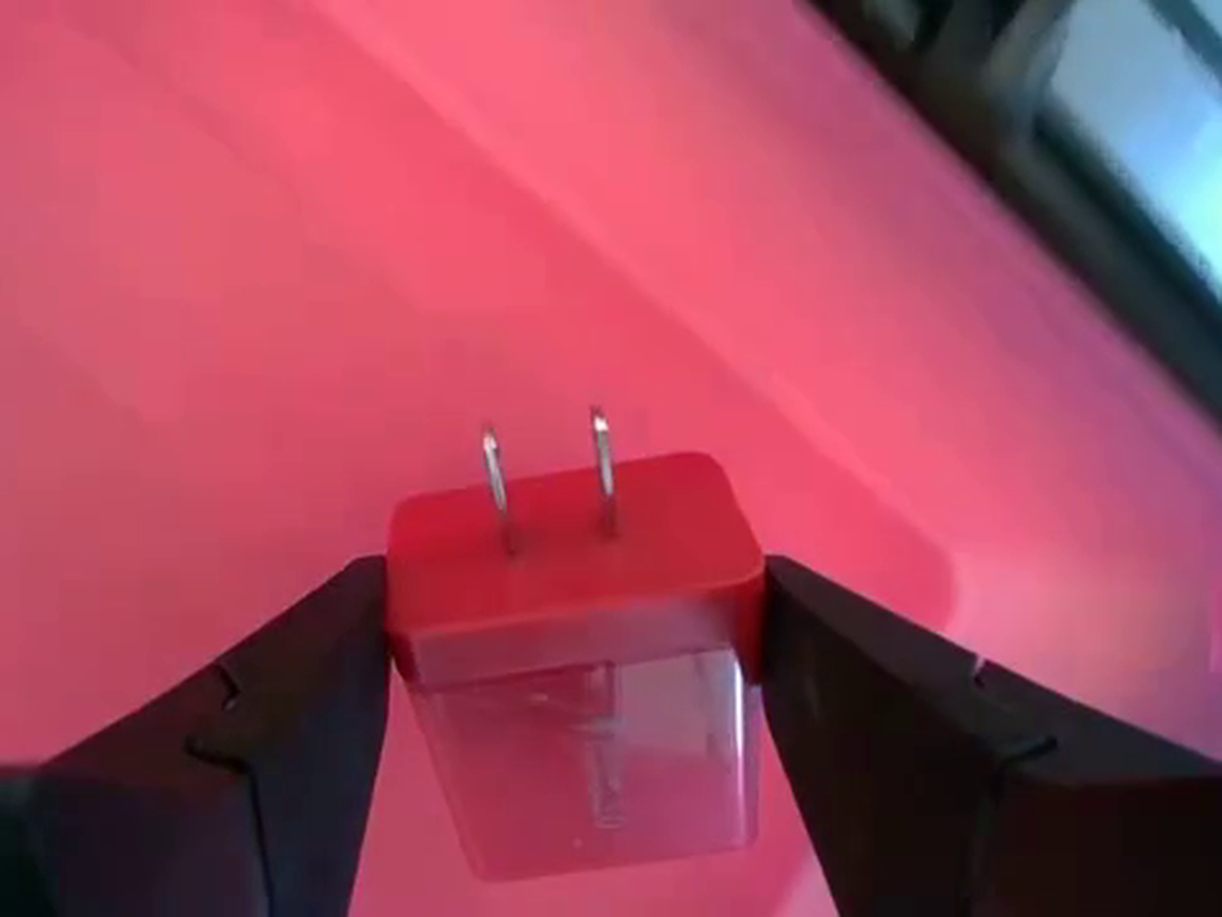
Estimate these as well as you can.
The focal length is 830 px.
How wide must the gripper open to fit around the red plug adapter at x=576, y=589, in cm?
4.1 cm
